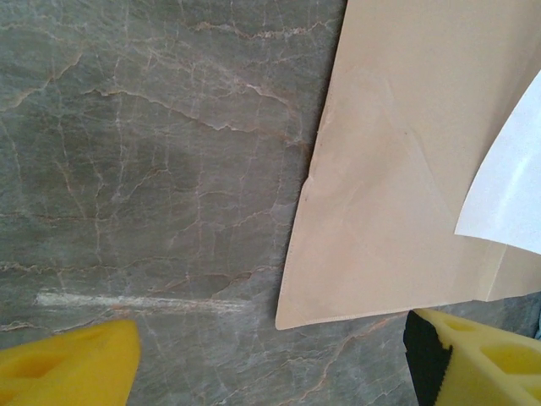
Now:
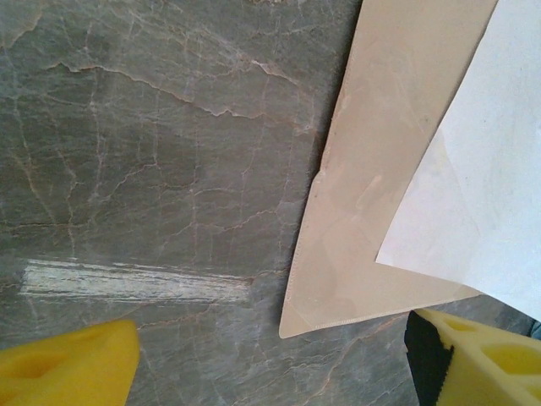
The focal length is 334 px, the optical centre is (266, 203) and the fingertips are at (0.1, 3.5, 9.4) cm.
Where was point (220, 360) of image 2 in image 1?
[222, 348]
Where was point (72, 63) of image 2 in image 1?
[103, 89]
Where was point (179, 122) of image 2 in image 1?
[186, 135]
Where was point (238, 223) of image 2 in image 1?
[237, 222]
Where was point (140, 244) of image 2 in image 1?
[153, 237]
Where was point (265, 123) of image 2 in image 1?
[259, 136]
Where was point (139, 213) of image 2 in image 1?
[152, 211]
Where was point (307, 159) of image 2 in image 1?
[297, 167]
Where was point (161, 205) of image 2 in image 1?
[171, 204]
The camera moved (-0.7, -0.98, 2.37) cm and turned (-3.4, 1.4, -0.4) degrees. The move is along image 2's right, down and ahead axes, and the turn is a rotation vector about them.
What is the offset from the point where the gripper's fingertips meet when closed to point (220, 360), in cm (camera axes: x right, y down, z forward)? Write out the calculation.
Match in image 1: (222, 348)
Lens distortion: small
With the camera's turn undone = (222, 348) rotated by (3.4, -1.4, 0.4) degrees = (214, 325)
Shift in y = 325 - 360 = -35 px
Pixels from centre = 325 - 203 = 122 px
Depth = (focal length * move down - pixels from centre * move ahead) / shift = (334 * (-0.98) - 122 * 2.37) / (-35) = (-327.32 - 289.14) / (-35) = -616.46 / (-35) = 17.6 cm
Right of the camera = (x - centre x) * depth / focal length = (220 - 266) * 17.6 / 334 = -2.4 cm
Down from the camera = (y - centre y) * depth / focal length = (360 - 203) * 17.6 / 334 = 8.3 cm
Offset = (right, down, depth) - fingertips = (-2.4, 8.3, 17.6) - (0.1, 3.5, 9.4) = (-2.5, 4.8, 8.2) cm
Between the fingers? no
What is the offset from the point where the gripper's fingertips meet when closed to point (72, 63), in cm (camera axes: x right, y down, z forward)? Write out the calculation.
Match in image 1: (103, 89)
Lens distortion: small
With the camera's turn undone = (103, 89) rotated by (3.4, -1.4, 0.4) degrees = (90, 64)
Shift in x = 90 - 72 = 18 px
Pixels from centre = 90 - 266 = -176 px
Depth = (focal length * move right - pixels from centre * move ahead) / shift = (334 * (-0.7) - (-176) * 2.37) / 18 = (-233.8 - (-417.12)) / 18 = 183.32 / 18 = 10.2 cm
Right of the camera = (x - centre x) * depth / focal length = (72 - 266) * 10.2 / 334 = -5.9 cm
Down from the camera = (y - centre y) * depth / focal length = (63 - 203) * 10.2 / 334 = -4.3 cm
Offset = (right, down, depth) - fingertips = (-5.9, -4.3, 10.2) - (0.1, 3.5, 9.4) = (-6.0, -7.8, 0.8) cm
Between the fingers? no
